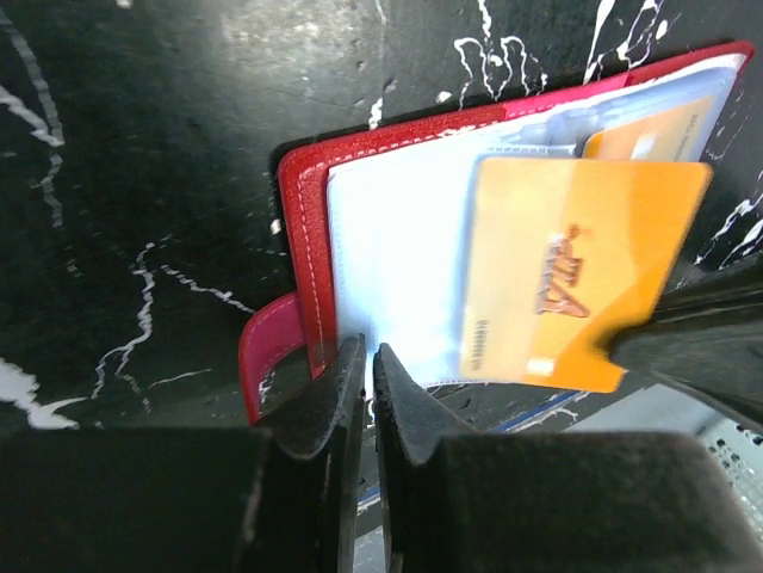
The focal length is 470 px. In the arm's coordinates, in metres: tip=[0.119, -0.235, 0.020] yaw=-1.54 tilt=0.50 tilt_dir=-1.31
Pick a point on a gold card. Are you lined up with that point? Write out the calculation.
Gold card: pixel (572, 275)
Going straight down, the gripper lands at: (357, 334)
Offset right in the picture ≈ 0.055 m
Offset up in the picture ≈ 0.026 m
Picture right, in the arm's axes = (cos(yaw), sin(yaw)) = (cos(-1.54), sin(-1.54)) = (0.031, -1.000)
Picture up, in the arm's axes = (-sin(yaw), cos(yaw)) = (1.000, 0.031)
Move = offset right × picture right + offset up × picture up = 0.055 × (0.031, -1.000) + 0.026 × (1.000, 0.031) = (0.028, -0.054) m
New position = tip + move = (0.119, -0.235) + (0.028, -0.054) = (0.147, -0.289) m
Distance to move = √(0.028² + (-0.054)²) = 0.061 m
Lined up (within 0.02 m)? 0.061 ≥ 0.02, so no
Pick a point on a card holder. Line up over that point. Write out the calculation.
Card holder: pixel (308, 239)
Going straight down, the gripper lands at: (357, 334)
Offset right in the picture ≈ -0.015 m
Offset up in the picture ≈ 0.047 m
Picture right, in the arm's axes = (cos(yaw), sin(yaw)) = (cos(-1.54), sin(-1.54)) = (0.031, -1.000)
Picture up, in the arm's axes = (-sin(yaw), cos(yaw)) = (1.000, 0.031)
Move = offset right × picture right + offset up × picture up = -0.015 × (0.031, -1.000) + 0.047 × (1.000, 0.031) = (0.047, 0.016) m
New position = tip + move = (0.119, -0.235) + (0.047, 0.016) = (0.166, -0.219) m
Distance to move = √(0.047² + 0.016²) = 0.050 m
Lined up before the move (within 0.02 m)? 0.050 ≥ 0.02, so no
